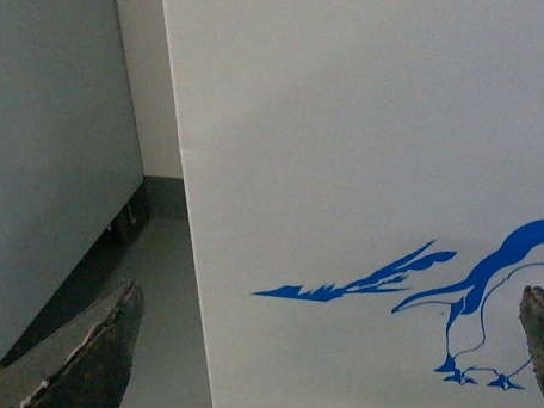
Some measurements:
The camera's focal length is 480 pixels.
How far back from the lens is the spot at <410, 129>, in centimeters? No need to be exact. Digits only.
22
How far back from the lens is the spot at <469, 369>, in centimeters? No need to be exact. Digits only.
29
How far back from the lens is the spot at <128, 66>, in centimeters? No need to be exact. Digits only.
86
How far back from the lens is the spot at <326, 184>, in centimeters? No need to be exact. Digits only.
24
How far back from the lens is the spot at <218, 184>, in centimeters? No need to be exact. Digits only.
26
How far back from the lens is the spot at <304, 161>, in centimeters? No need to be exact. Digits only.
24
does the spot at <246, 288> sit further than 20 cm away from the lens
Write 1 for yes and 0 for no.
1
